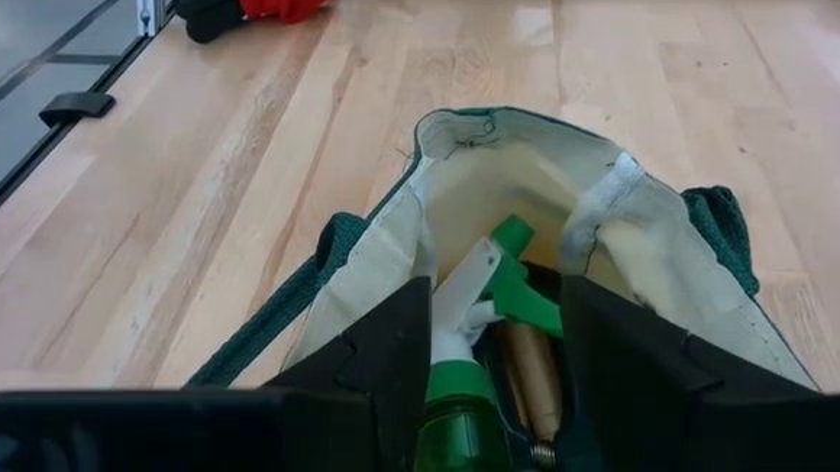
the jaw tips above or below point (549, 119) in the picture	Below.
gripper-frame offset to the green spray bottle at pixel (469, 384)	Left 0.00 m, then down 0.06 m, then forward 0.04 m.
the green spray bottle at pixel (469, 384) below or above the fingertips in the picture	Below.
